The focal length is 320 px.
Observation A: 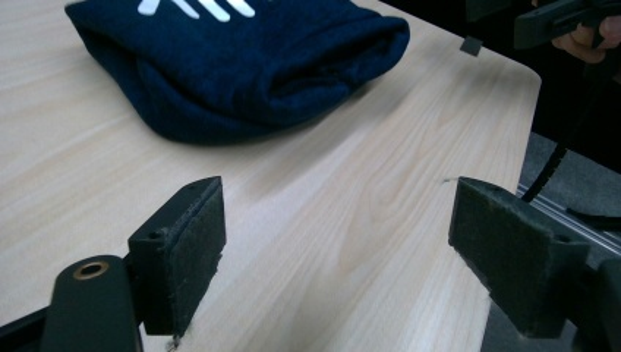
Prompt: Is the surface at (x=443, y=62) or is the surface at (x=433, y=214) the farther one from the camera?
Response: the surface at (x=443, y=62)

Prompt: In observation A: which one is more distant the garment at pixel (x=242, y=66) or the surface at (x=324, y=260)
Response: the garment at pixel (x=242, y=66)

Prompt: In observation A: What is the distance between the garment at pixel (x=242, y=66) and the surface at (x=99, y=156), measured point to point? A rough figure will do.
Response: about 4 inches

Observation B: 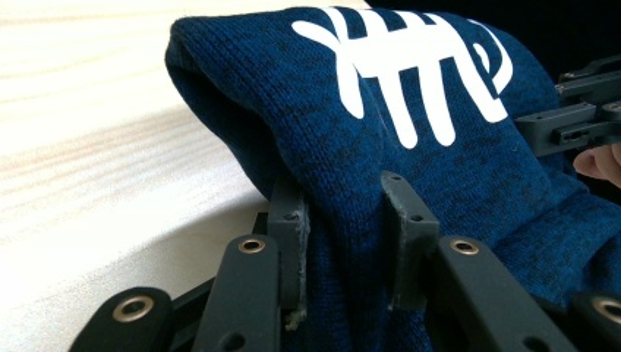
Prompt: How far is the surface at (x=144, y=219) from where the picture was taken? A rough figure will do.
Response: about 6 inches

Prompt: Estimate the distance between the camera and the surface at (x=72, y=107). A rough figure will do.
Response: about 6 inches

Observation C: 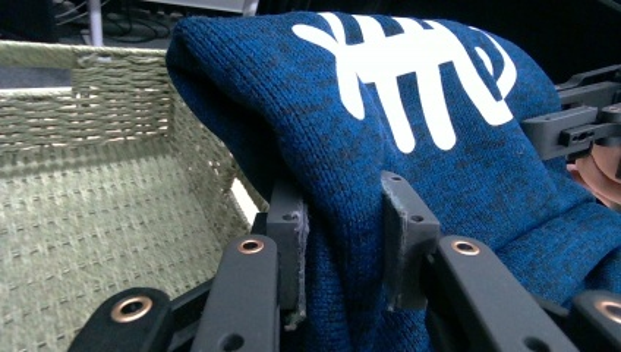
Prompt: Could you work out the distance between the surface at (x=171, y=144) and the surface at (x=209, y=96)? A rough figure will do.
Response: about 12 inches

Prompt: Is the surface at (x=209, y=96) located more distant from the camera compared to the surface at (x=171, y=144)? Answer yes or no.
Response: no

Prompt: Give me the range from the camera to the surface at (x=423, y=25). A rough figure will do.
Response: about 7 inches

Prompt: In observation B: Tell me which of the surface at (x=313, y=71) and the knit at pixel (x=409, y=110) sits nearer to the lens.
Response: the surface at (x=313, y=71)

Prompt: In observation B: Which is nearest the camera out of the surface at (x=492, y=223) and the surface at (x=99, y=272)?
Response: the surface at (x=99, y=272)

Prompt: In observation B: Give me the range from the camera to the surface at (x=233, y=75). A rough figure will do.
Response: about 3 inches

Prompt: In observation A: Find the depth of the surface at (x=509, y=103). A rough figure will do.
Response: about 12 inches

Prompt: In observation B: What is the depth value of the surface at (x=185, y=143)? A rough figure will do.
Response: about 7 inches

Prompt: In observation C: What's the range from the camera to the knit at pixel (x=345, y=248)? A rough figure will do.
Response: about 3 inches

